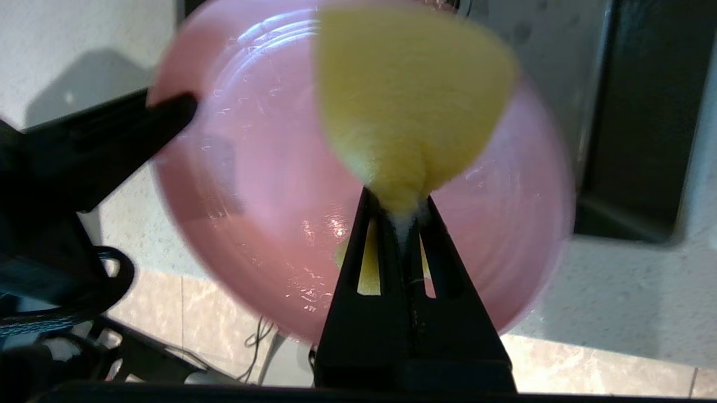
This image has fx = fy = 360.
Pixel (633, 328) has a depth from the camera of 12.8 inches.
The estimated depth of pixel (29, 34) from the camera is 17.2 inches.
The 3D distance between pixel (29, 34) and pixel (691, 242) comes to 28.5 inches.
From the lens, pixel (75, 122) is about 6.2 inches away.
